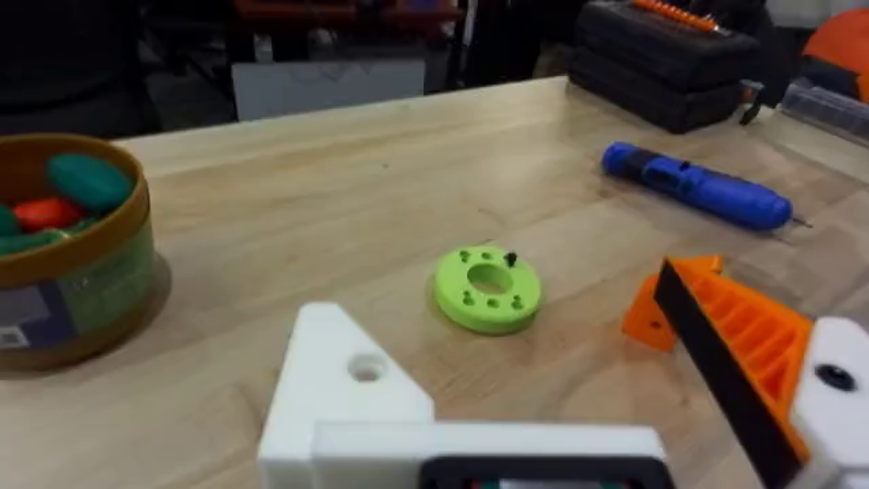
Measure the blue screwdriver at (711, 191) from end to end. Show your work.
True span: about 25.1 cm
Opposite edges: (603, 156), (808, 224)
Apparent span = sqrt((808 - 603)^2 + (224 - 156)^2) = 216 px
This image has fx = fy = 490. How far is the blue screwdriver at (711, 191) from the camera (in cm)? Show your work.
Distance = focal length * true span / apparent span = 490 * 25.1 / 216 = 56.9 cm
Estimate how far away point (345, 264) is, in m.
0.430
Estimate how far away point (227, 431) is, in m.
0.300
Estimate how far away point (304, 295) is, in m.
0.395
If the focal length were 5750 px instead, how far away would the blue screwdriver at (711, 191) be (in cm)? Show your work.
Distance = focal length * true span / apparent span = 5750 * 25.1 / 216 = 668.2 cm
